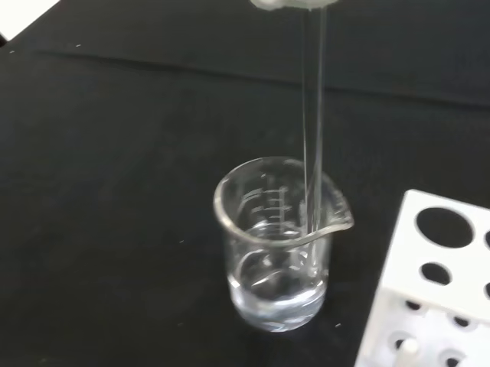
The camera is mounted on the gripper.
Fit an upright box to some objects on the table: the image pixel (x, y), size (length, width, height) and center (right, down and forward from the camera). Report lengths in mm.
1. clear glass beaker: [278, 271]; [67, 67, 99]; [20, 41, 291] mm

